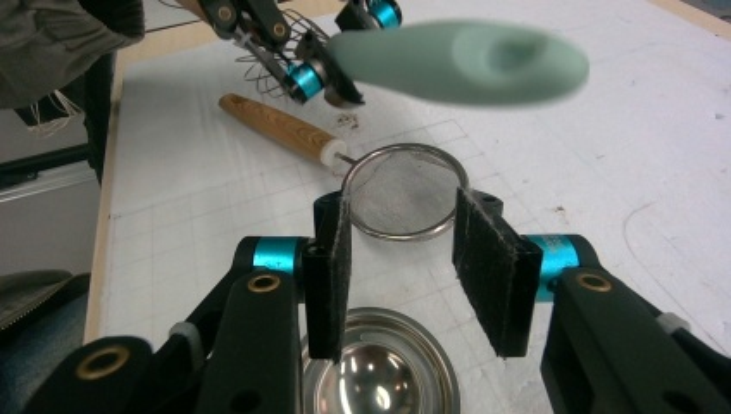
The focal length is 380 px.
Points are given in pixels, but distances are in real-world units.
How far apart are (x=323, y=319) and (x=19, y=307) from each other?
34.2 centimetres

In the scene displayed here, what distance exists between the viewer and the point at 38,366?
0.865ft

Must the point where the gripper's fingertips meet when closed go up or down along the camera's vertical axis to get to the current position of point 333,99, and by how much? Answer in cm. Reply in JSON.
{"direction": "up", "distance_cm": 5.9}

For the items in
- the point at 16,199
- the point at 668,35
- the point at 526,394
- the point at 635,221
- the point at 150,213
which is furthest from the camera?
the point at 16,199

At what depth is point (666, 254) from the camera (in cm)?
19.8

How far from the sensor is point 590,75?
0.30m

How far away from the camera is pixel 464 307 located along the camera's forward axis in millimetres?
186

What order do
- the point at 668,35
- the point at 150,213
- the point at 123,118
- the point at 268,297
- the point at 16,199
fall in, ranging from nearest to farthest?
the point at 268,297 → the point at 150,213 → the point at 123,118 → the point at 668,35 → the point at 16,199

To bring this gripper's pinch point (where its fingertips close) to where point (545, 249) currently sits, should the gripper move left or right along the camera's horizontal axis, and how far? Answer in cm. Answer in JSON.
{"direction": "right", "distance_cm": 2.7}

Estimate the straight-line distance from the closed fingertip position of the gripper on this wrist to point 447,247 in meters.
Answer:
0.10

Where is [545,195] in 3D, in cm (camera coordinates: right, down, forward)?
(10.9, -0.6, 22.7)

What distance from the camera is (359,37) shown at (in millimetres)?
162

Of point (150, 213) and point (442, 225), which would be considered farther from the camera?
point (150, 213)

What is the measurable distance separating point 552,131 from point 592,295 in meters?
0.23

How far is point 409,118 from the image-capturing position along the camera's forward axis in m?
0.28

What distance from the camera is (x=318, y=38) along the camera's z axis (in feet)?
0.55

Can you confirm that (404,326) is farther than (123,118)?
No

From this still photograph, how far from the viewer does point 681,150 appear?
0.800 feet

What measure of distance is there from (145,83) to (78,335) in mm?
214

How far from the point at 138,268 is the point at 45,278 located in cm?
19.8

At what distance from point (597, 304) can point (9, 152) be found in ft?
5.59

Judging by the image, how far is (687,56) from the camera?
1.018ft

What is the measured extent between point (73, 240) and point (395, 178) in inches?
45.26

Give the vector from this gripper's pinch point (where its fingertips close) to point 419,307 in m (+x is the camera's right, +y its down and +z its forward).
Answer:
(0.018, 0.044, 0.075)

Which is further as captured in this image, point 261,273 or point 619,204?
point 619,204

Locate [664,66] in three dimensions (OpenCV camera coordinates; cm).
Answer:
(24.3, -11.4, 30.3)

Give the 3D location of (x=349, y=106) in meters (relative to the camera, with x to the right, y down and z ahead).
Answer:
(-0.008, -0.049, 0.184)
